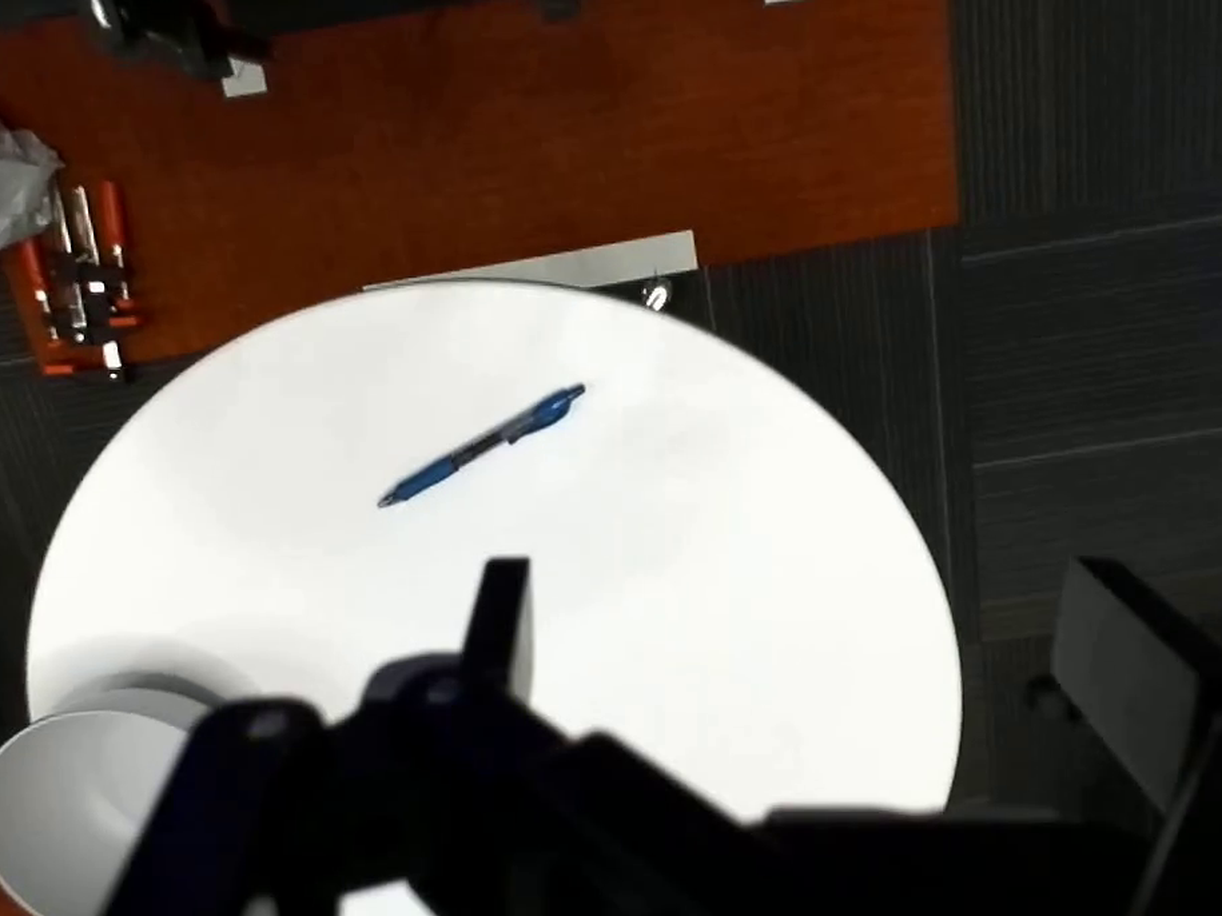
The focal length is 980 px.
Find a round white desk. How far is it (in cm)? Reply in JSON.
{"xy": [709, 548], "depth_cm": 61.0}
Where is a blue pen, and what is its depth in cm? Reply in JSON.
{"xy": [482, 446], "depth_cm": 57.7}
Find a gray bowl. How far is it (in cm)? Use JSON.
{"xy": [63, 804], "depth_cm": 63.7}
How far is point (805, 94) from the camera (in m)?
1.251
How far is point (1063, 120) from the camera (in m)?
1.276
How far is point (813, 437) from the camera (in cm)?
58.9
